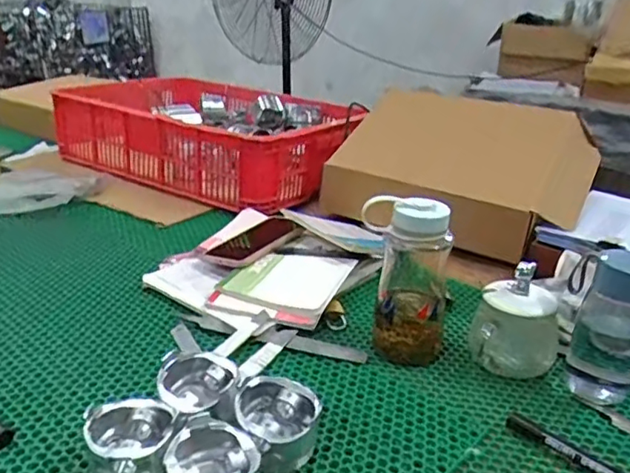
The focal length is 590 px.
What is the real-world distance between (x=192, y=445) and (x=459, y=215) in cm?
58.2

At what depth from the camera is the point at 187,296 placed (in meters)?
0.74

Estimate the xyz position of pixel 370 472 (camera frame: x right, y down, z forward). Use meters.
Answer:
(0.047, 0.202, 0.508)

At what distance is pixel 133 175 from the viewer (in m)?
1.15

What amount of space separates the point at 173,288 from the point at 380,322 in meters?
0.28

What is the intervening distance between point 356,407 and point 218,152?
22.04 inches

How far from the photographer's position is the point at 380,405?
59.1cm

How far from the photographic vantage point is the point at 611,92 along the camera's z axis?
165.5 centimetres

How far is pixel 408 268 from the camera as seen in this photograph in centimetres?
64.8

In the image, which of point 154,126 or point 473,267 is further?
point 154,126

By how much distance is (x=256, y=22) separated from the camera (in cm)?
226.7

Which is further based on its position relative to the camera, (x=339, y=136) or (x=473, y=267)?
(x=339, y=136)

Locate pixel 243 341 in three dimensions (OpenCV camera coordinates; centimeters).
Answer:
(-8.1, 11.9, 67.4)

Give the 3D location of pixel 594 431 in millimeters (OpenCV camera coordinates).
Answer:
(272, 189, 577)

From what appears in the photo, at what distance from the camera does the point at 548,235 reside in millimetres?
845

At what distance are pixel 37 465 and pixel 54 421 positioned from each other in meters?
0.06

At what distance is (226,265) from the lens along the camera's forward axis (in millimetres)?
799

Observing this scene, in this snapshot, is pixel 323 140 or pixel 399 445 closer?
pixel 399 445

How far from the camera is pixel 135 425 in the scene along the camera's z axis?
0.51 metres

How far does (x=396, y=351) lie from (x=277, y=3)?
179.7 cm

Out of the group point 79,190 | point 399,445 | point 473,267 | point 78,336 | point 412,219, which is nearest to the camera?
point 399,445

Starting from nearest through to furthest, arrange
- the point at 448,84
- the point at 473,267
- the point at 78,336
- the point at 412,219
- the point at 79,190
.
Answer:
1. the point at 412,219
2. the point at 78,336
3. the point at 473,267
4. the point at 79,190
5. the point at 448,84

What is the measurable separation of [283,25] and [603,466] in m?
1.96
